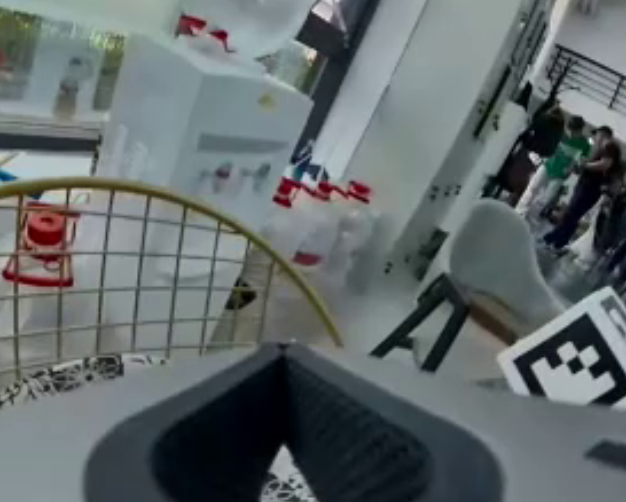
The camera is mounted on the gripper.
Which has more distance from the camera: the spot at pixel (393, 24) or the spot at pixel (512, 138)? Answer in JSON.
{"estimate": "spot at pixel (512, 138)"}

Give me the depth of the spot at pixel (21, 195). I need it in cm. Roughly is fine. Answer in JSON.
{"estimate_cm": 22}

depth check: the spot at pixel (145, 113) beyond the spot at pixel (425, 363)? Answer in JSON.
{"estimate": false}

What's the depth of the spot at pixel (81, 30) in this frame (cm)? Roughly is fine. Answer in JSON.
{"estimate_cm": 78}

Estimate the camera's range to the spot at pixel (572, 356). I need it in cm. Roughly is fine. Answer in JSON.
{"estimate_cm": 17}

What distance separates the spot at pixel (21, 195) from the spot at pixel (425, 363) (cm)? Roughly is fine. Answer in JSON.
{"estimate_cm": 75}

